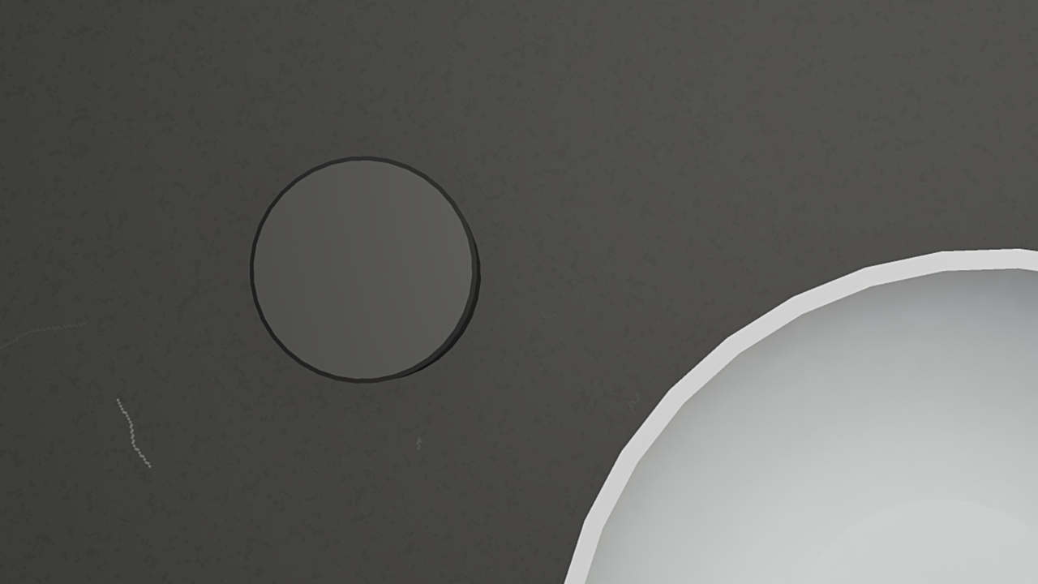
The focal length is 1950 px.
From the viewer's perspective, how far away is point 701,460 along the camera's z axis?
0.328 meters

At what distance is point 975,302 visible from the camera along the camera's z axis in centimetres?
32.0

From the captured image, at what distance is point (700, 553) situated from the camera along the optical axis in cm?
33.8

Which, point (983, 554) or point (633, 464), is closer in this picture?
point (633, 464)

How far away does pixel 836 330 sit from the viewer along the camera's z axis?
32.1cm

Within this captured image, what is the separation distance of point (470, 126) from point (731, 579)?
0.305ft

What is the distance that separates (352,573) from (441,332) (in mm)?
54

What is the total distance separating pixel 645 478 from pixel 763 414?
0.028 metres

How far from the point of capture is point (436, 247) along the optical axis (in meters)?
0.324

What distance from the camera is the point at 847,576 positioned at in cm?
34.5

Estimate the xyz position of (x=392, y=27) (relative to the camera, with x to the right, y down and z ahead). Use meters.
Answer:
(-0.023, -0.048, 0.352)

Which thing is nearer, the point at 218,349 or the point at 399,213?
the point at 399,213

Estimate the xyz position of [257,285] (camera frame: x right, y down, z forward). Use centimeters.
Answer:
(-4.3, -0.1, 32.4)

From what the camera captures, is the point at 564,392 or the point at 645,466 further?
the point at 564,392

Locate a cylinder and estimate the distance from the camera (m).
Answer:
(364,270), 0.324 m

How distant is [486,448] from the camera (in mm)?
350

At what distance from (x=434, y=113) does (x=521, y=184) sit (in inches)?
0.80

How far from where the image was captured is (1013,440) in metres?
0.343
